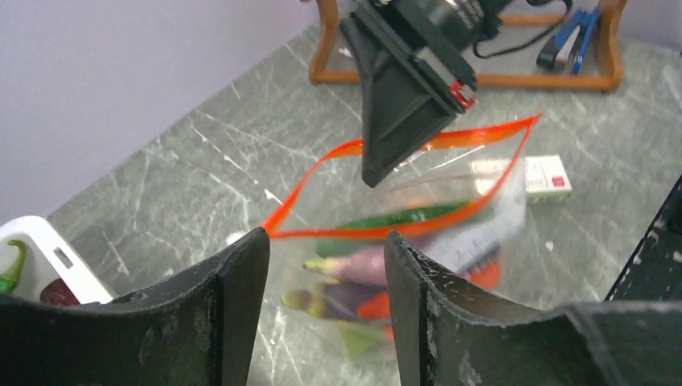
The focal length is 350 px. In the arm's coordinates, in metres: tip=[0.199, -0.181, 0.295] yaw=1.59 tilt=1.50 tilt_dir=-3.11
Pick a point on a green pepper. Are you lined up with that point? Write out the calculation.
Green pepper: at (330, 247)
Spot straight below the gripper: (379, 358)
Gap right in the picture ~ -0.016 m
Gap up in the picture ~ 0.037 m
Picture right, in the arm's axes = (cos(yaw), sin(yaw)) = (cos(1.59), sin(1.59)) = (-0.019, 1.000)
Picture up, in the arm's axes = (-sin(yaw), cos(yaw)) = (-1.000, -0.019)
Move = gap right * picture right + gap up * picture up = -0.016 * (-0.019, 1.000) + 0.037 * (-1.000, -0.019) = (-0.037, -0.017) m
Target = tip + move = (0.199, -0.181) + (-0.037, -0.017) = (0.162, -0.198) m
Distance to move = sqrt((-0.037)**2 + (-0.017)**2) = 0.041 m
Lined up (within 0.02 m)? 0.041 >= 0.02, so no
